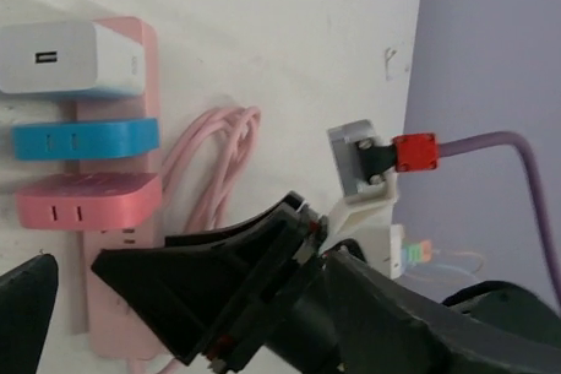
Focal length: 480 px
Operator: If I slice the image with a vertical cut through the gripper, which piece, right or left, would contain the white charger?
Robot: left
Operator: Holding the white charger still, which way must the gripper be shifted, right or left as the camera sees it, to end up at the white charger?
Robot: left
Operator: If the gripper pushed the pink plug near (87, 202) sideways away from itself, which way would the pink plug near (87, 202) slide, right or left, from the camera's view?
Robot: left
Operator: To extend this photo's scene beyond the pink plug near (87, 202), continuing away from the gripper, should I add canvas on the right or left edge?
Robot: left
